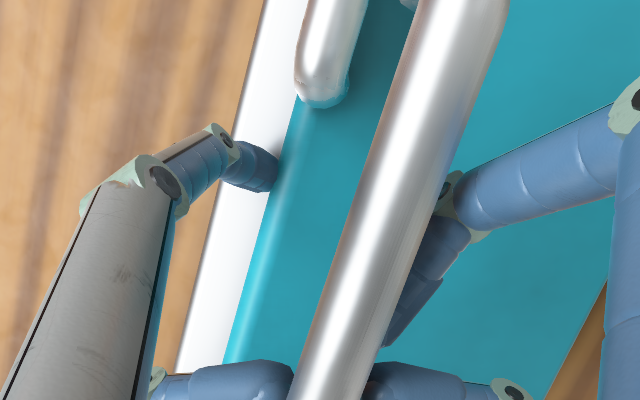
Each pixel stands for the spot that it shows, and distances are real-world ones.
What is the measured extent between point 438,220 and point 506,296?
11.1cm

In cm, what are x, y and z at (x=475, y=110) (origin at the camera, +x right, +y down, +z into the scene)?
(5.5, -3.1, 16.3)

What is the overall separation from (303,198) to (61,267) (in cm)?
10.2

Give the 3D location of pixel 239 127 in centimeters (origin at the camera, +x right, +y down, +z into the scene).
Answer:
(-3.0, -2.7, 17.1)

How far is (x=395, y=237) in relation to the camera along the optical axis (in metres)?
0.088

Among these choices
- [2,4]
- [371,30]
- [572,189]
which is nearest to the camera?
[572,189]

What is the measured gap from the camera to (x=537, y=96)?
0.546ft

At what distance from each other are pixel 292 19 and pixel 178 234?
0.665 feet

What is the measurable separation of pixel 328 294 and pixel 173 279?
258 mm

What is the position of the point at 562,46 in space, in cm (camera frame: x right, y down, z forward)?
(8.5, -5.4, 16.2)

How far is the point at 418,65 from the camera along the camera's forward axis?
8.1cm

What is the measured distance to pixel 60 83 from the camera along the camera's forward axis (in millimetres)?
308

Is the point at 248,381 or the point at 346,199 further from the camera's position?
the point at 346,199

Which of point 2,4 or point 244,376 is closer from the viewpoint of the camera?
point 244,376

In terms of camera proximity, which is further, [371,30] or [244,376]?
[371,30]

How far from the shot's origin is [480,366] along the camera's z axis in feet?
0.677

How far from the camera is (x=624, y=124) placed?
0.066 metres

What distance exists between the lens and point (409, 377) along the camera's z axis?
0.114 metres

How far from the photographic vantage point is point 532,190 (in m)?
0.083

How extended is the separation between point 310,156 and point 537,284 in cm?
11.6

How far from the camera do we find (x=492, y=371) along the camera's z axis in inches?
8.23

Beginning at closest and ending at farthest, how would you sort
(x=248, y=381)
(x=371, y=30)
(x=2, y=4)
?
(x=248, y=381), (x=371, y=30), (x=2, y=4)

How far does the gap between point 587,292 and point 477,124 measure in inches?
3.96
